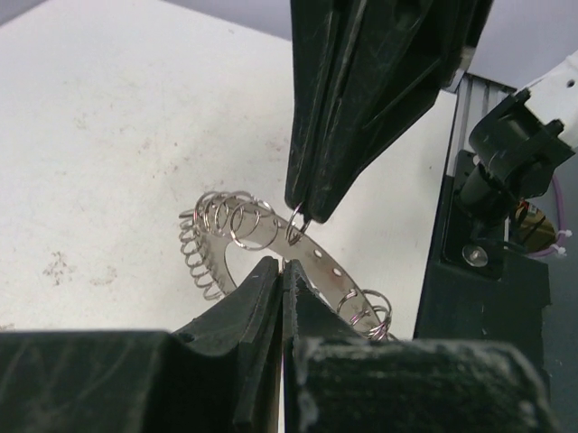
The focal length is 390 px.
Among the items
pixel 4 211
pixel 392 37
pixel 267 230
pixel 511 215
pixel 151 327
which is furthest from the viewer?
pixel 511 215

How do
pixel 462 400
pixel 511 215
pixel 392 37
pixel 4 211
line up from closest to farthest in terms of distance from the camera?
pixel 462 400 < pixel 392 37 < pixel 4 211 < pixel 511 215

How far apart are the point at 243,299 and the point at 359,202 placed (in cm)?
39.5

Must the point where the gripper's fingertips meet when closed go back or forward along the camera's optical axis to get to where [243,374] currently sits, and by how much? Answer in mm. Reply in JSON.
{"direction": "back", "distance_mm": 87}

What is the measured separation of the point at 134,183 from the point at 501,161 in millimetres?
400

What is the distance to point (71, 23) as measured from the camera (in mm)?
637

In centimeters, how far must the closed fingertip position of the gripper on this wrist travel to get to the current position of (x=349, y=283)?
3.6

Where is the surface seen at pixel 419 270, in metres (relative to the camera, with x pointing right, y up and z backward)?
(0.145, -0.060, -0.430)

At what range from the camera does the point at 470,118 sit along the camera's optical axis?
61.0 cm

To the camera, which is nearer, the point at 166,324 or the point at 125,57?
the point at 166,324

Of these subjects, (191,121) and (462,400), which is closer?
(462,400)

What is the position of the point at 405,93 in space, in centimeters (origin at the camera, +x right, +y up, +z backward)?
(4.4, 4.6, -14.7)

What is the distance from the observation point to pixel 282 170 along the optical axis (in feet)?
1.628

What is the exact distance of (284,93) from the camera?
0.592m

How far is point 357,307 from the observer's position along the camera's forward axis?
16.8 centimetres

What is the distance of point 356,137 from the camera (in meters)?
0.135

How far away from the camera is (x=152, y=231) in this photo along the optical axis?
42.1cm

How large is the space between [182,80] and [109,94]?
4.07 inches

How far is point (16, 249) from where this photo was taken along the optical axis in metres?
0.392

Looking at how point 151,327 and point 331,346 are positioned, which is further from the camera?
point 151,327

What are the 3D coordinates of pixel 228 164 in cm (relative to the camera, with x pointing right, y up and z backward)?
(-7.6, 6.5, -49.1)

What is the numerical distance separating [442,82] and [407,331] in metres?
0.289

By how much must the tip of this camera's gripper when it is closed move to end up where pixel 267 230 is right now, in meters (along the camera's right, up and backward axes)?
(-0.007, 0.013, -0.025)

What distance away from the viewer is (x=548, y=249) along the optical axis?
463mm

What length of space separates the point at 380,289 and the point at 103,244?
0.293 metres

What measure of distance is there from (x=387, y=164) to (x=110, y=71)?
422mm

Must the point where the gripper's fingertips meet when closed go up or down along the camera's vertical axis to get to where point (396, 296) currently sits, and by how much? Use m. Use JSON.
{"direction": "down", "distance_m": 0.065}
